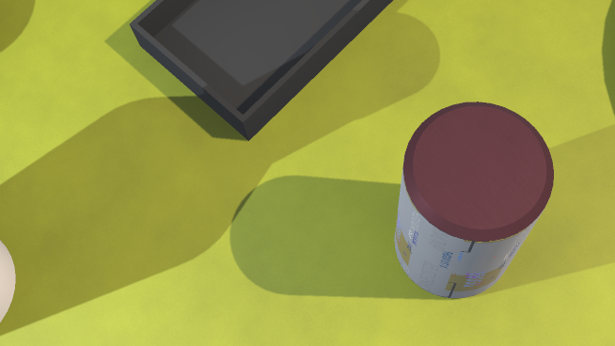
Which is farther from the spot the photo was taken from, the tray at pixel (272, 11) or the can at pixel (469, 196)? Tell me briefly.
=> It would be the tray.
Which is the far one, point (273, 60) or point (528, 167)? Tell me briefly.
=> Point (273, 60).
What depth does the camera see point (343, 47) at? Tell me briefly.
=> That's 53.0 cm.
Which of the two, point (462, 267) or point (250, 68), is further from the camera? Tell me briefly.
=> Point (250, 68), it's more distant.
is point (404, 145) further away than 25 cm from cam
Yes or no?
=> Yes.
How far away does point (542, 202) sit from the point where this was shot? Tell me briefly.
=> About 36.3 cm from the camera.
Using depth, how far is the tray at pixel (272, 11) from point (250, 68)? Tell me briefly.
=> Roughly 4.2 cm in a straight line.
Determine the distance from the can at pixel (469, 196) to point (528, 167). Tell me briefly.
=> Around 2.9 cm.
